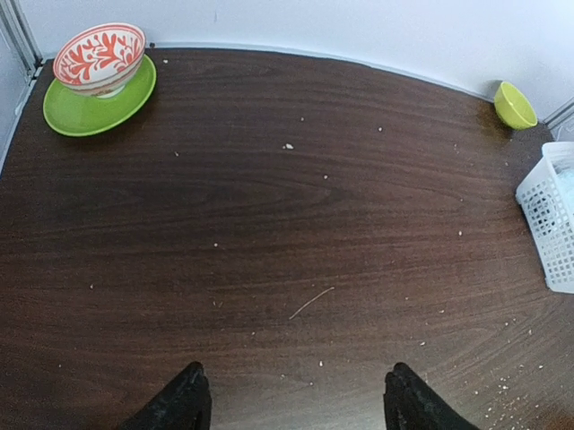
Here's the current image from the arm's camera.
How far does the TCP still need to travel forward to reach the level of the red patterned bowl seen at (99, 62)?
~0.282m
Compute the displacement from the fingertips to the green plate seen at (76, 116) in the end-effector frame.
0.261m to the left, 0.089m up, 0.240m forward
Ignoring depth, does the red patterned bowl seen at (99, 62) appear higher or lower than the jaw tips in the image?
higher
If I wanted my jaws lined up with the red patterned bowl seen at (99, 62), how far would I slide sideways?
0.251m to the left
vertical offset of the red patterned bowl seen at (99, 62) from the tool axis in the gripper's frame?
0.155m up
